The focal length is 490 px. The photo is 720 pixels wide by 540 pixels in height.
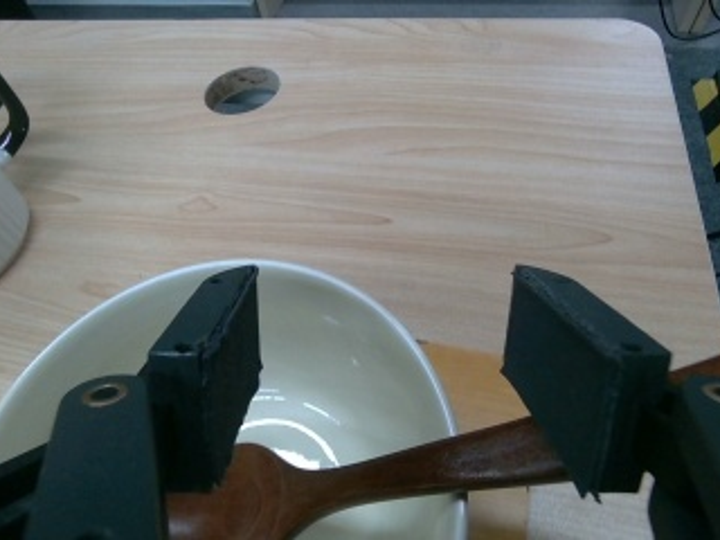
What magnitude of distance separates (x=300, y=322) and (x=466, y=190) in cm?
12.9

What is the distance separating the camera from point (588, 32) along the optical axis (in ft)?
1.005

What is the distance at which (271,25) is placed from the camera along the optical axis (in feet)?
1.156

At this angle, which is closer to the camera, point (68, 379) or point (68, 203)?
point (68, 379)

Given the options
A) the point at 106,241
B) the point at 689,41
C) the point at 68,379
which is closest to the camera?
the point at 68,379

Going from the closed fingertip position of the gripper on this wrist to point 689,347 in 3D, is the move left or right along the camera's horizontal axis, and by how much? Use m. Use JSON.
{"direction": "right", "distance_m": 0.119}

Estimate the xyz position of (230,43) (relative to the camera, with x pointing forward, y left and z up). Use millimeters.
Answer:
(344, 92, 161)

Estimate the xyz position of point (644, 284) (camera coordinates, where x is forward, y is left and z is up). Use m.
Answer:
(0.204, -0.117, -0.006)

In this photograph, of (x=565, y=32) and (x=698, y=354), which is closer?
(x=698, y=354)

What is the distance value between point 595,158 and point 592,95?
0.050 m

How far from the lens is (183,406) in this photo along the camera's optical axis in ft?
0.228

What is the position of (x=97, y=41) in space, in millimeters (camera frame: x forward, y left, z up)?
(368, 203, 177)

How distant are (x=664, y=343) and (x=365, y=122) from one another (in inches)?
7.19

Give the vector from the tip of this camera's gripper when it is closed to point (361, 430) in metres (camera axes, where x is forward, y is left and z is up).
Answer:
(0.048, 0.005, -0.046)

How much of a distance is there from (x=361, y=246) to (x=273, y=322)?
84 millimetres

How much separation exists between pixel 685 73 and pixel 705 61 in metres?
0.069

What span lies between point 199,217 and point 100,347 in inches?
4.77

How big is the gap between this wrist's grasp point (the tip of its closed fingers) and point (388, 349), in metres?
0.025

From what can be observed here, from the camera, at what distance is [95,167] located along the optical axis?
28.2 cm

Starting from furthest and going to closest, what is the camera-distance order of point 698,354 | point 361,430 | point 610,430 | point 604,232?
point 604,232 > point 698,354 > point 361,430 > point 610,430

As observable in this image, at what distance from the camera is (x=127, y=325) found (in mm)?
143

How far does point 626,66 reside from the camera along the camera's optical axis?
0.931 feet

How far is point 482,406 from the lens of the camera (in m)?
0.179

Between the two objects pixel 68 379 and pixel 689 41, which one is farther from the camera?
pixel 689 41

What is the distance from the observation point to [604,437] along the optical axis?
0.071 metres

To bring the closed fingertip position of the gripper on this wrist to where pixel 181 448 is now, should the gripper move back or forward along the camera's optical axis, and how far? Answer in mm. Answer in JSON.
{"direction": "back", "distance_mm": 42}

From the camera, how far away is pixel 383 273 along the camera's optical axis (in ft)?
0.720
